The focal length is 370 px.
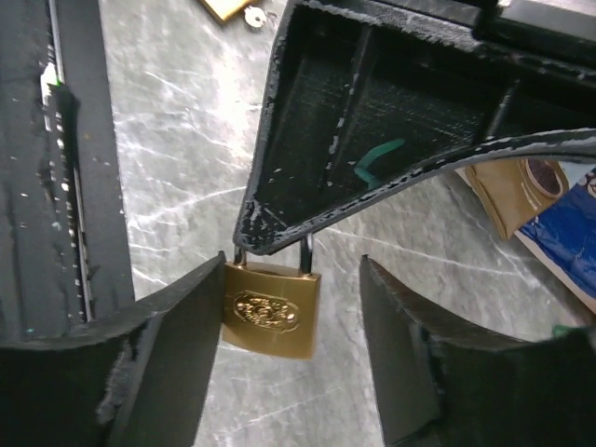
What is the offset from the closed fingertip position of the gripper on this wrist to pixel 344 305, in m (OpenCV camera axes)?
(0.044, 0.064, 0.211)

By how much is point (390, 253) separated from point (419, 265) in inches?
1.45

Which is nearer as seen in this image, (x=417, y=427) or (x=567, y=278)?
(x=417, y=427)

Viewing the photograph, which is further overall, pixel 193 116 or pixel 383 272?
pixel 193 116

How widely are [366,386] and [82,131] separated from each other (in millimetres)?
351

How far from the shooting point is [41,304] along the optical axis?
285 millimetres

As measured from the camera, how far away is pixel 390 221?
0.389 m

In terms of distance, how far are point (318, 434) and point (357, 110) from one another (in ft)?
1.063

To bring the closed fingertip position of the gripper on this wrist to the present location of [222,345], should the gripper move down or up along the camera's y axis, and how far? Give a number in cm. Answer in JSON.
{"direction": "down", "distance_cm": 9.0}

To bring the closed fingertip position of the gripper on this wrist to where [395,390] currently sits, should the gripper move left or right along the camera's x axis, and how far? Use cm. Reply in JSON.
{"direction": "right", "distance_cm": 2.7}

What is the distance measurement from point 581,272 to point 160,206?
42.9 centimetres

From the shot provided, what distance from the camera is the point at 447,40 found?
85 millimetres

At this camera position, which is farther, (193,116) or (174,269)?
(193,116)

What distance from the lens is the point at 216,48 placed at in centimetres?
36.0

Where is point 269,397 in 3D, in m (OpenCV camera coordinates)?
(-0.032, 0.158, 0.327)

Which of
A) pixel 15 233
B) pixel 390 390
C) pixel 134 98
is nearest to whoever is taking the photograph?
pixel 390 390

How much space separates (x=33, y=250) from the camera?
28.9 centimetres

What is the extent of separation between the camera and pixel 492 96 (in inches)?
3.63

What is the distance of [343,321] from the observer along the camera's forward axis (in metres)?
0.358

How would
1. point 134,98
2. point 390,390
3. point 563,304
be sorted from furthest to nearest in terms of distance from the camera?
point 563,304, point 134,98, point 390,390

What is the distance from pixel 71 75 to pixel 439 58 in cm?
34.3

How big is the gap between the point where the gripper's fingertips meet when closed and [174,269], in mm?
203

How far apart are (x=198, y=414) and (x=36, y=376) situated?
75mm

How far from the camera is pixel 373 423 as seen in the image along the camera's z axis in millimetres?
352

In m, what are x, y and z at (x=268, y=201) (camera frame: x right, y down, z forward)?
(-0.012, -0.007, 0.122)

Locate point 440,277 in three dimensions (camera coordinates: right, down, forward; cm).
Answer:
(14.7, 6.1, 39.7)

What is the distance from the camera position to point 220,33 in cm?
36.3
